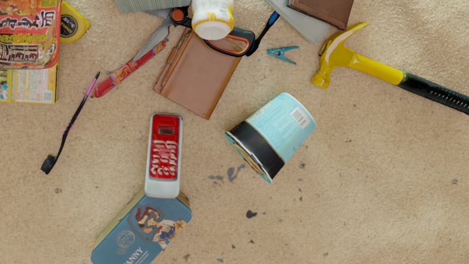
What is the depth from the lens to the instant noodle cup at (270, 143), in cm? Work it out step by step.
Opposite edges: (245, 161), (305, 107)
Actual span across the line of sight ≈ 13.1 cm
Apparent span = √((305 - 245)² + (161 - 107)²) = 81 px
Focal length ≈ 500 px
Distance from the camera = focal length × actual span / apparent span = 500 × 13.1 / 81 = 80.9 cm
